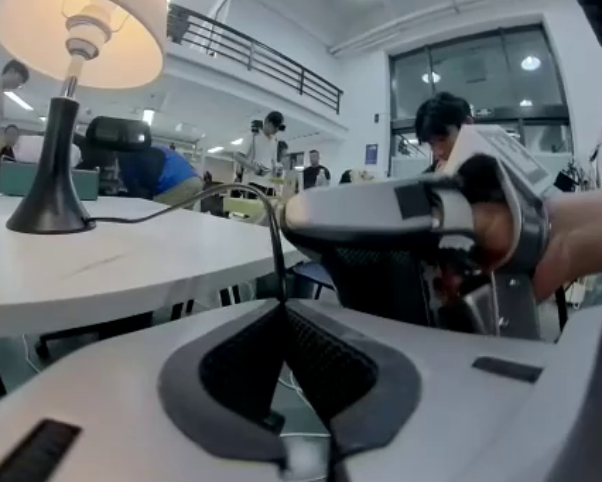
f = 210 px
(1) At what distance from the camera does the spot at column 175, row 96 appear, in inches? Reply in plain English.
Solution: The spot at column 175, row 96 appears at a camera distance of 105 inches.
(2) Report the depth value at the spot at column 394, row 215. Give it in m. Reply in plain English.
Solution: The distance between the lens and the spot at column 394, row 215 is 0.10 metres.
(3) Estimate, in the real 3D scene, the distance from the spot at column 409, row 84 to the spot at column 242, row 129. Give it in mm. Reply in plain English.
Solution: Measured in 3D, the distance from the spot at column 409, row 84 to the spot at column 242, row 129 is 3830 millimetres.
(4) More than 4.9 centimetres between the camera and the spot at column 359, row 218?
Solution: yes
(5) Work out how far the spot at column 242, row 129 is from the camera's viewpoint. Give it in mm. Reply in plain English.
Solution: The distance between the lens and the spot at column 242, row 129 is 4008 millimetres.
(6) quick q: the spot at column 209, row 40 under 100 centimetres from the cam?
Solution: no
